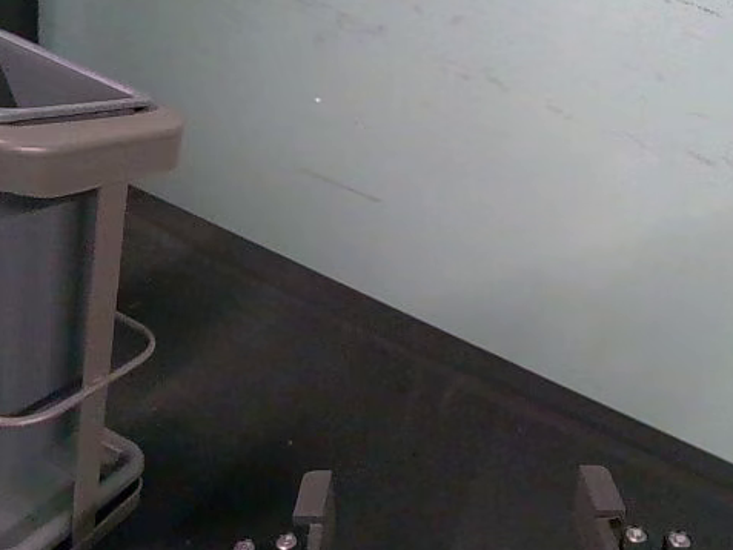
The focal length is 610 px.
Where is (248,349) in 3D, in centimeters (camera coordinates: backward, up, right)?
(-35.6, -4.3, -6.8)

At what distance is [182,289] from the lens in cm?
38.1

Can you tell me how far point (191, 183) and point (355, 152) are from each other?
0.253 metres

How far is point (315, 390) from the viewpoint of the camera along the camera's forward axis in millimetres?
341

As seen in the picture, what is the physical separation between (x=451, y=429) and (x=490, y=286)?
412 millimetres

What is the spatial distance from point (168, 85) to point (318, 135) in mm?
219

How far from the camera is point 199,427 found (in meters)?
0.295

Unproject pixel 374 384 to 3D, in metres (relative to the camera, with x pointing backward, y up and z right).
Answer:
(-0.357, -0.064, 0.005)

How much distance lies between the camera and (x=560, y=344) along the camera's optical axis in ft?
2.383

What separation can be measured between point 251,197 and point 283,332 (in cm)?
47.3

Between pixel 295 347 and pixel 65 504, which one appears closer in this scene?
pixel 65 504

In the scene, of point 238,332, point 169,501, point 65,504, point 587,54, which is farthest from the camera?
point 587,54

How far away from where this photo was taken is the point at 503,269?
0.719 meters

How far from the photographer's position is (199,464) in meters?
0.278

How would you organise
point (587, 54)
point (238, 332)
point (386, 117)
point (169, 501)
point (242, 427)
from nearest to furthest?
point (169, 501) < point (242, 427) < point (238, 332) < point (587, 54) < point (386, 117)

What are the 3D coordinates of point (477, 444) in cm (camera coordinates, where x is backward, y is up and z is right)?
(-33.5, -9.5, 6.2)

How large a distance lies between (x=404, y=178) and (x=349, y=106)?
4.22 inches

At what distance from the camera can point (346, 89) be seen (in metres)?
0.711

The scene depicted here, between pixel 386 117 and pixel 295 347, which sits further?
pixel 386 117

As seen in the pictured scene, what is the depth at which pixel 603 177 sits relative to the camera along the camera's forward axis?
0.635 meters

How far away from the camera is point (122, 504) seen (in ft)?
0.809

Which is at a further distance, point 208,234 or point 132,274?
point 208,234

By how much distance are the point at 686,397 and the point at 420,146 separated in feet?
1.420
